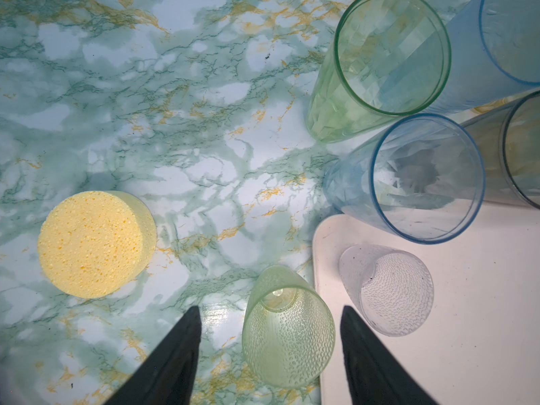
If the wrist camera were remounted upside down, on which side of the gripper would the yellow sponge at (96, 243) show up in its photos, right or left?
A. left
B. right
B.

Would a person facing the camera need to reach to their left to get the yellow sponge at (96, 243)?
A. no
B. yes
A.

